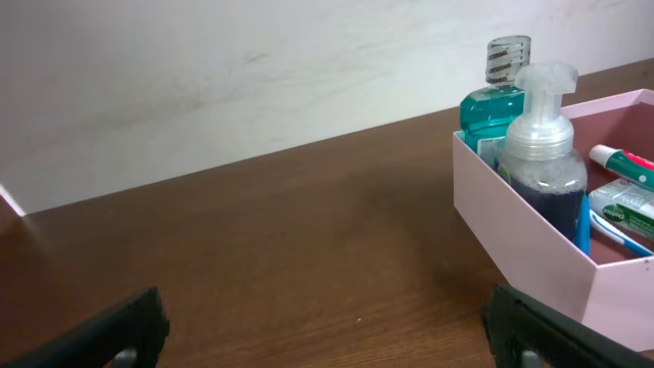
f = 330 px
### Q: in the end effector's frame, how should the end effector translate to align with the mouthwash bottle at (492, 106) in cm?
Right: 14.3 centimeters, up: 0.7 centimeters.

### What advance is still needed to bring the fingertips level with the mouthwash bottle at (492, 106) in cm?
21.8 centimeters.

### Tell me whether the jaws would still fall short of the container at (596, 287) once pushed 4.4 centimeters along their axis. Yes or no?
Yes.

